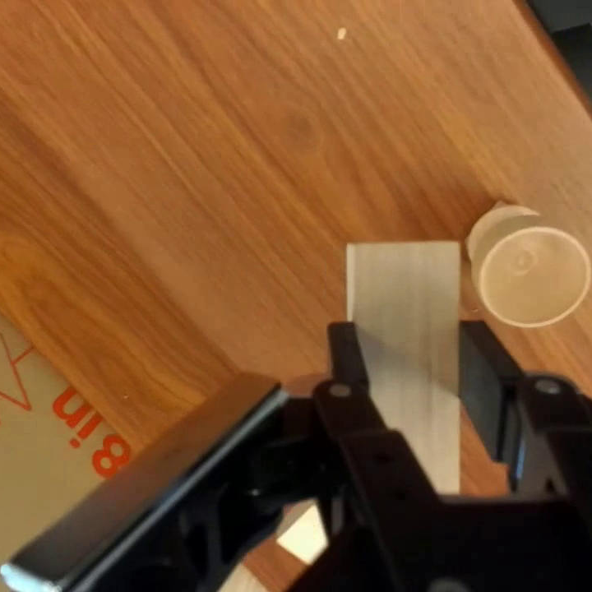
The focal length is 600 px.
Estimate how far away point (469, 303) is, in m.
0.345
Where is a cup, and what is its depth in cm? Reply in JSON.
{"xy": [530, 261], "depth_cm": 26.5}
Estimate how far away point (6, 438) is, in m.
0.346
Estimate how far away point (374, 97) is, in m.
0.312
